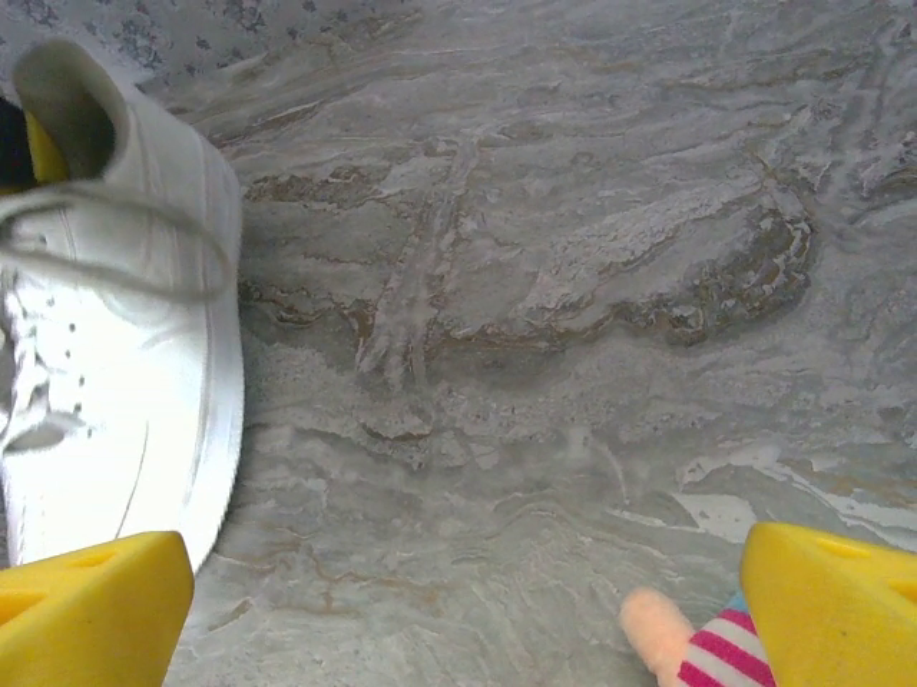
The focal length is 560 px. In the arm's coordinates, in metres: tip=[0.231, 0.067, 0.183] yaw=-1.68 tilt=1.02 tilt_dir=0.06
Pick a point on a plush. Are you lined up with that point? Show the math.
Plush: pixel (702, 651)
Where the gripper would land, going straight down: (578, 635)
Gap right in the picture ≈ 0.044 m
Gap up in the picture ≈ -0.009 m
Picture right, in the arm's axes = (cos(yaw), sin(yaw)) = (cos(-1.68), sin(-1.68)) = (-0.109, -0.994)
Picture up, in the arm's axes = (-sin(yaw), cos(yaw)) = (0.994, -0.109)
Move = gap right × picture right + gap up × picture up = 0.044 × (-0.109, -0.994) + (-0.009) × (0.994, -0.109) = (-0.014, -0.043) m
Goal = tip + move = (0.231, 0.067) + (-0.014, -0.043) = (0.217, 0.024) m
Length of the move = √((-0.014)² + (-0.043)²) = 0.045 m
Lined up (within 0.02 m)? 0.045 ≥ 0.02, so no
